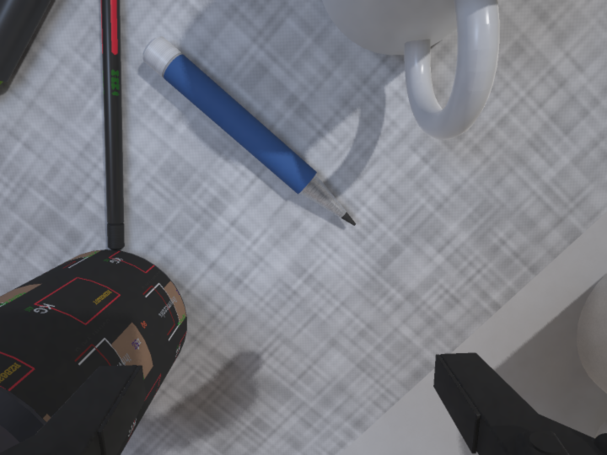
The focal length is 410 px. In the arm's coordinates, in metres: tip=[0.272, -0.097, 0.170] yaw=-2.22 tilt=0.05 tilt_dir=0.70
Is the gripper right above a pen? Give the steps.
Pen: at (113, 121)
Spot straight below the gripper: (299, 251)
Error right in the image ≈ -0.082 m
Error up in the image ≈ 0.065 m
Image right, in the arm's axes = (cos(yaw), sin(yaw)) = (cos(-2.22), sin(-2.22)) = (-0.605, -0.797)
Image up, in the arm's axes = (-sin(yaw), cos(yaw)) = (0.797, -0.605)
Move = error right × image right + error up × image up = -0.082 × (-0.605, -0.797) + 0.065 × (0.797, -0.605) = (0.101, 0.026) m
Goal = tip + move = (0.272, -0.097) + (0.101, 0.026) = (0.373, -0.071) m
Distance to move = √(0.101² + 0.026²) = 0.104 m
Lined up (within 0.02 m)? 0.104 ≥ 0.02, so no
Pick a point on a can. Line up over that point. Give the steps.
Can: at (83, 334)
Spot straight below the gripper: (299, 251)
Error right in the image ≈ -0.070 m
Error up in the image ≈ -0.005 m
Image right, in the arm's axes = (cos(yaw), sin(yaw)) = (cos(-2.22), sin(-2.22)) = (-0.605, -0.797)
Image up, in the arm's axes = (-sin(yaw), cos(yaw)) = (0.797, -0.605)
Move = error right × image right + error up × image up = -0.070 × (-0.605, -0.797) + (-0.005) × (0.797, -0.605) = (0.038, 0.059) m
Goal = tip + move = (0.272, -0.097) + (0.038, 0.059) = (0.310, -0.038) m
Distance to move = √(0.038² + 0.059²) = 0.070 m
Lined up to begin with (within 0.02 m)? 0.070 ≥ 0.02, so no
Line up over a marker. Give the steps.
Marker: at (239, 124)
Spot straight below the gripper: (299, 251)
Error right in the image ≈ -0.024 m
Error up in the image ≈ 0.062 m
Image right, in the arm's axes = (cos(yaw), sin(yaw)) = (cos(-2.22), sin(-2.22)) = (-0.605, -0.797)
Image up, in the arm's axes = (-sin(yaw), cos(yaw)) = (0.797, -0.605)
Move = error right × image right + error up × image up = -0.024 × (-0.605, -0.797) + 0.062 × (0.797, -0.605) = (0.064, -0.018) m
Goal = tip + move = (0.272, -0.097) + (0.064, -0.018) = (0.336, -0.115) m
Distance to move = √(0.064² + (-0.018)²) = 0.066 m
Lined up to begin with (within 0.02 m)? 0.066 ≥ 0.02, so no
